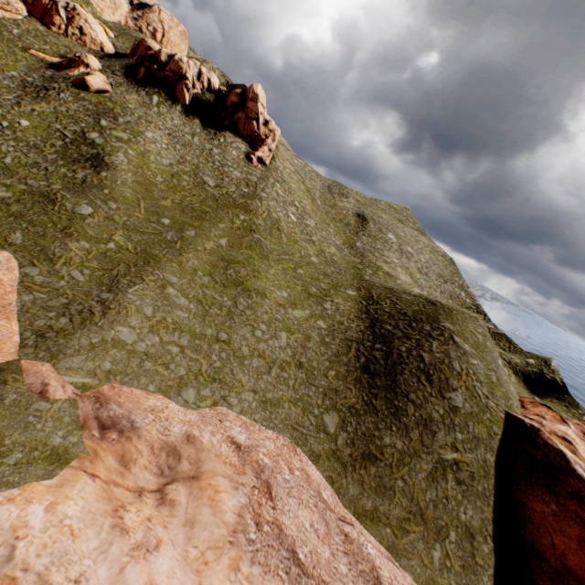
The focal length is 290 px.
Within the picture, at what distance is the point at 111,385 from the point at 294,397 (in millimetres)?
11929

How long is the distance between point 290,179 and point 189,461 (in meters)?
44.5

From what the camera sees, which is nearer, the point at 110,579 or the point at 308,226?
the point at 110,579

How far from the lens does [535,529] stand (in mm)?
20609

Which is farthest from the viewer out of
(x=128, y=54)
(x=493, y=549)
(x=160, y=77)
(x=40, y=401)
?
(x=128, y=54)

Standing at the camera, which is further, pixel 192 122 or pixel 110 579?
pixel 192 122

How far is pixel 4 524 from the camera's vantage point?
11.3 meters

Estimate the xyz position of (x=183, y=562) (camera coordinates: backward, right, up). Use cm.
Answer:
(-1220, -456, -1127)

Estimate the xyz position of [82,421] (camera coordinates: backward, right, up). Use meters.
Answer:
(-14.92, -10.70, -6.60)

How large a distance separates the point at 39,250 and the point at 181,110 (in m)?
31.4

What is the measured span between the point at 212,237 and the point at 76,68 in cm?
3357

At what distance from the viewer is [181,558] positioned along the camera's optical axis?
12.3m

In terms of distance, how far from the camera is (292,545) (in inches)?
557

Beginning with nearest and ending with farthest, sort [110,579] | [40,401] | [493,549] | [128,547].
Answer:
[110,579] < [128,547] < [40,401] < [493,549]

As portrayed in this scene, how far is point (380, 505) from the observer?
61.1 feet

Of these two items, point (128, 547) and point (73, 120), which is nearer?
point (128, 547)

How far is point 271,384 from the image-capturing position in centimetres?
2180

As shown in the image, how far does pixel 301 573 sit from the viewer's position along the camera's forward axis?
13406 millimetres

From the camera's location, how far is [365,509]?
18234 millimetres

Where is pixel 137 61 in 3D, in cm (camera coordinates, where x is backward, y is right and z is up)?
(-4303, -2279, 3395)

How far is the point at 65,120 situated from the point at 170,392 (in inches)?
1338

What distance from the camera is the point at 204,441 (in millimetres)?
16203

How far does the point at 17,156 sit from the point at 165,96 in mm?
22613
